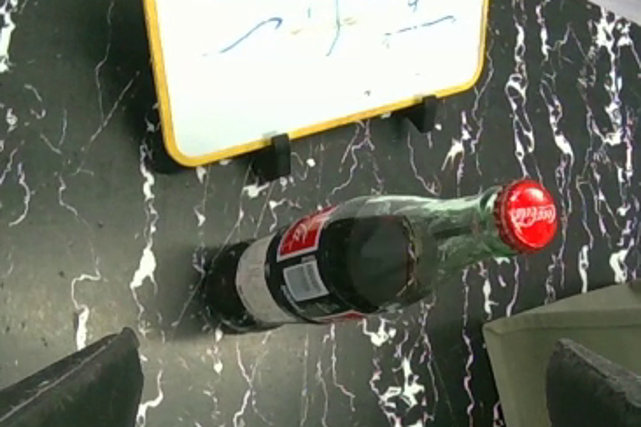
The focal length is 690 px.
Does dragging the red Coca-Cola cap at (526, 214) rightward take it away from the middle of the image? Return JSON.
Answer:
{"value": "yes"}
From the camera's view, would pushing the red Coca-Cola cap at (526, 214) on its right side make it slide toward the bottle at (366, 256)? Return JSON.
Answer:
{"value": "yes"}
